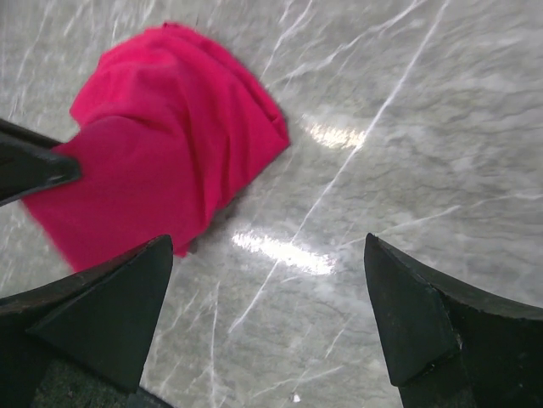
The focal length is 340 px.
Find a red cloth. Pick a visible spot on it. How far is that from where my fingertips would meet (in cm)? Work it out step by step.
Where the fingertips would meet: pixel (266, 244), depth: about 14.9 cm
Red cloth: pixel (180, 125), depth: about 25.6 cm
Forward = object depth - fingertip depth = 25.6 - 14.9 = 10.7 cm
Right of the fingertips: about -7.0 cm
Down from the fingertips: about -7.7 cm
Distance = sqrt(forward^2 + right^2 + down^2) = sqrt(10.7^2 + (-7.0)^2 + (-7.7)^2) = 14.9 cm
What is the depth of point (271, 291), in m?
0.29
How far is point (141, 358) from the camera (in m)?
0.12
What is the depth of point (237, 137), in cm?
27.1
